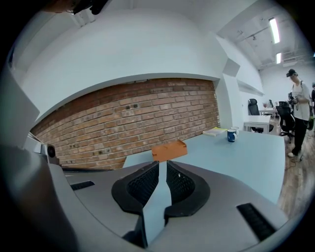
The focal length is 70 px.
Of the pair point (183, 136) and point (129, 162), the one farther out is point (183, 136).
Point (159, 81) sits 68.9 centimetres from the camera.
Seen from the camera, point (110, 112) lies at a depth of 60.6 centimetres.
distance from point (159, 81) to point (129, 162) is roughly 79.4 centimetres
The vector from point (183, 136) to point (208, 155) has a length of 37.5 centimetres.
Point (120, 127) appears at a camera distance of 63.4 centimetres.
